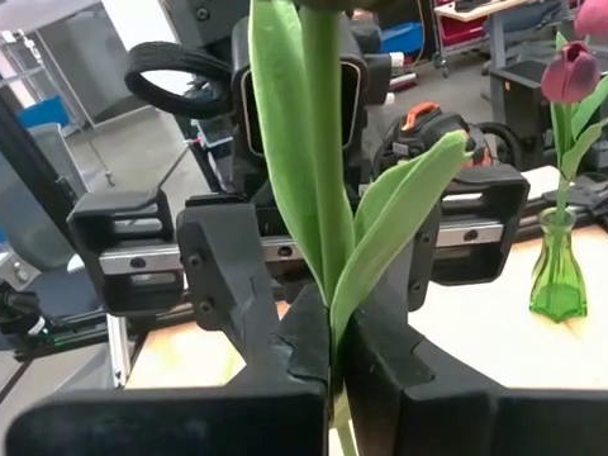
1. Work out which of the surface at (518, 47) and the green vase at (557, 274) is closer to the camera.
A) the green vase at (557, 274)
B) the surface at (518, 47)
A
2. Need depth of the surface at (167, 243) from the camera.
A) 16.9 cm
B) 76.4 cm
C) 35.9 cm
A
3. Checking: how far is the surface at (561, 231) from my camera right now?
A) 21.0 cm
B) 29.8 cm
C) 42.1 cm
C
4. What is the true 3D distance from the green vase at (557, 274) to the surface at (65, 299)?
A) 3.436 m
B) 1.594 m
B
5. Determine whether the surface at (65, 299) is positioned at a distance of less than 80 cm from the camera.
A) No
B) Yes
A
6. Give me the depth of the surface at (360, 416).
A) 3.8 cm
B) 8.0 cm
B
